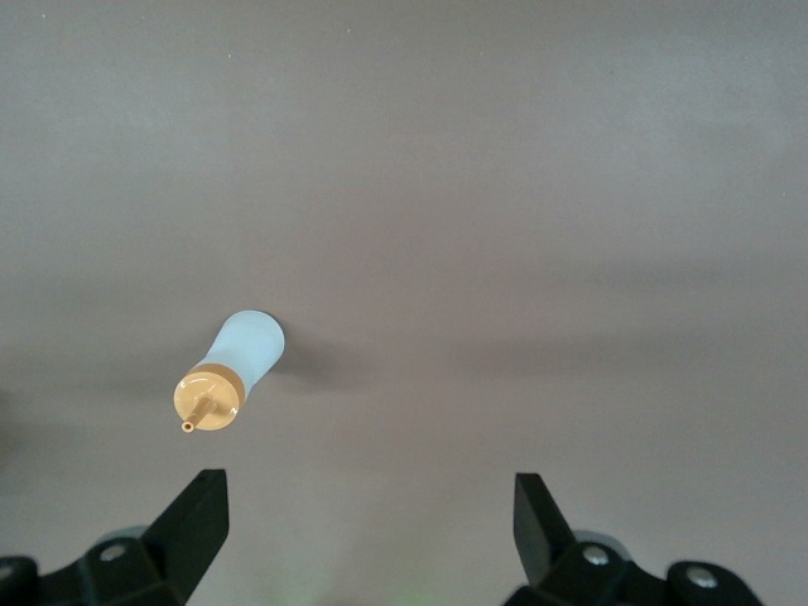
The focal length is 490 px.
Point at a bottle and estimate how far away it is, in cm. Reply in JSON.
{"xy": [211, 394], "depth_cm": 39.2}
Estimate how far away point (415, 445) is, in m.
0.583
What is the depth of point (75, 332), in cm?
54.3
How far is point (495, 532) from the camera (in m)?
0.616
